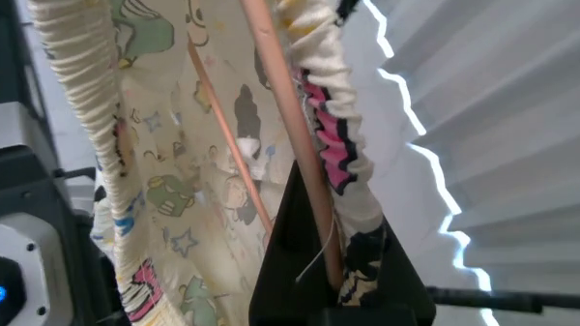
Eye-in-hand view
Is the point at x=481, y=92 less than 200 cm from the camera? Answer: yes
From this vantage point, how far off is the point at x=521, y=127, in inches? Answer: 45.0 in
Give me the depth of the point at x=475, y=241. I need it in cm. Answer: 134.6 cm
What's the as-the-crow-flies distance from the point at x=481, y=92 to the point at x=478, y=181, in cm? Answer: 38.3 cm
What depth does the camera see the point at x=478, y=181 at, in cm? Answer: 134.9 cm
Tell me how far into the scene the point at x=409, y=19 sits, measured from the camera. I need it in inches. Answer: 61.3 in
